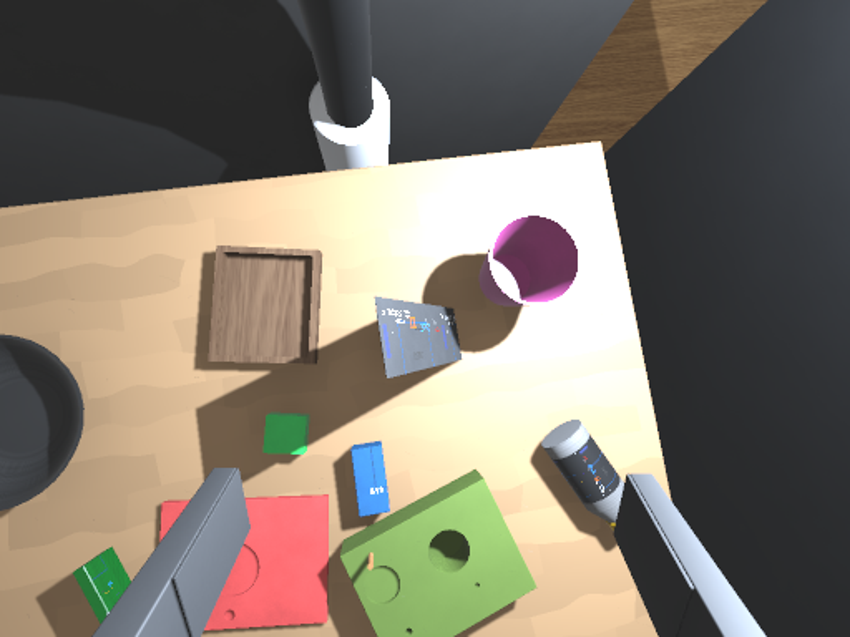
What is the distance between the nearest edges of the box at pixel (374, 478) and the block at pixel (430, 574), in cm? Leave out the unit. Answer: 1.2
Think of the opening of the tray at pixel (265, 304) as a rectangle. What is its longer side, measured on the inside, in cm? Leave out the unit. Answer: 10.8
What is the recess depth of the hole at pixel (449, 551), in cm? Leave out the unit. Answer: 3.6
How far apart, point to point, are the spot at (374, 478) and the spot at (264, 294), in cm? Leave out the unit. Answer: 22.7
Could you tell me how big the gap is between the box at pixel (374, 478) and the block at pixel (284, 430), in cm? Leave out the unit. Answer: 4.8
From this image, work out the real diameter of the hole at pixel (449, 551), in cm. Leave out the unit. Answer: 4.2
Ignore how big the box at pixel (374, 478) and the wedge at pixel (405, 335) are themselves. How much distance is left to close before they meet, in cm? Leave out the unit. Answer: 7.4
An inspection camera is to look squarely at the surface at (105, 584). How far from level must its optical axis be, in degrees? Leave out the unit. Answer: 1
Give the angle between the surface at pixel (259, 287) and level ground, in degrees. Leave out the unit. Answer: 0
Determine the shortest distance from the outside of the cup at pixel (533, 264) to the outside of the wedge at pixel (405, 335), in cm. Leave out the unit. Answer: 3.9
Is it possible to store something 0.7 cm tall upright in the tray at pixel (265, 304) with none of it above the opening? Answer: yes
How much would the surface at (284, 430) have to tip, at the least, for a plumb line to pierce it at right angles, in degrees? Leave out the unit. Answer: 0
